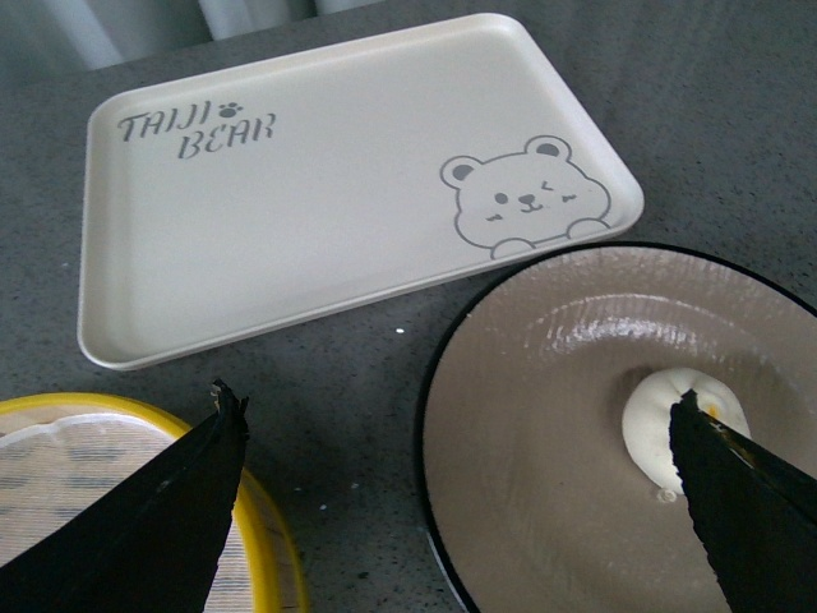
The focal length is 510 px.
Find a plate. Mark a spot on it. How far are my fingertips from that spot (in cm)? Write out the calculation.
Where the fingertips would meet: pixel (452, 421), depth ≈ 10.2 cm
Plate: pixel (271, 194), depth ≈ 37.4 cm
Ahead = object depth − fingertip depth = 37.4 − 10.2 = 27.2 cm
Right of the fingertips ≈ -10.9 cm
Down from the fingertips ≈ -10.9 cm
Total distance = √(ahead² + right² + down²) = √(27.2² + (-10.9)² + (-10.9)²) = 31.3 cm
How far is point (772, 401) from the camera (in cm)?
24.7
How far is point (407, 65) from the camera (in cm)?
44.9
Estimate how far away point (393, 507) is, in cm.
25.5
